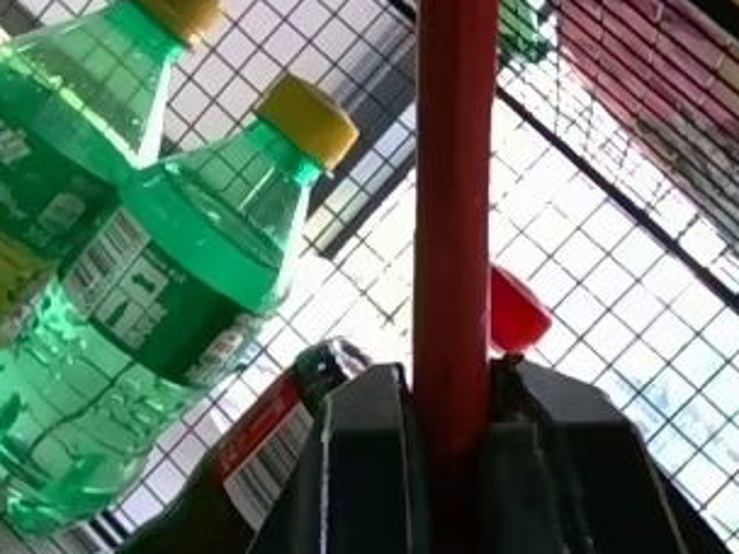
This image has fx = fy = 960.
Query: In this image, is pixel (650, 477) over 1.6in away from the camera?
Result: Yes
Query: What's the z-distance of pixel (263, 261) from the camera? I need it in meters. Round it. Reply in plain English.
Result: Pixel (263, 261) is at a depth of 0.28m.
